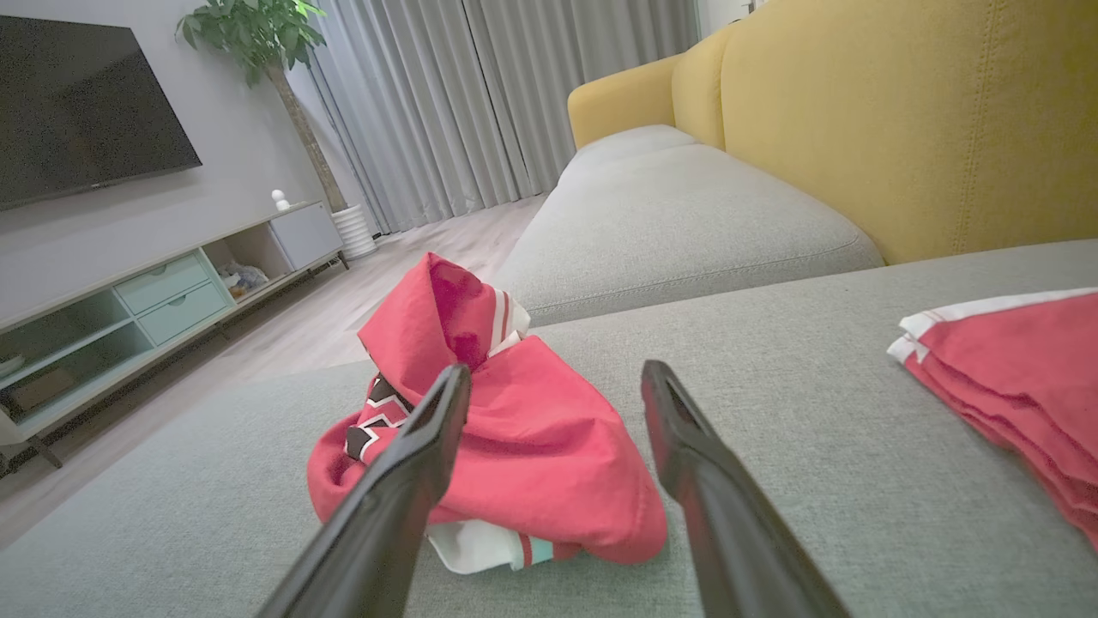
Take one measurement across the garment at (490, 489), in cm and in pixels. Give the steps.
Actual span ≈ 14.1 cm
Endpoints: (458, 572), (547, 345)
Apparent span = √((547 − 458)² + (572 − 345)²) = 244 px
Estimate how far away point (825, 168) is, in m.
0.669
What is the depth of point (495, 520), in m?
0.172
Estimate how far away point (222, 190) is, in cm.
244.7
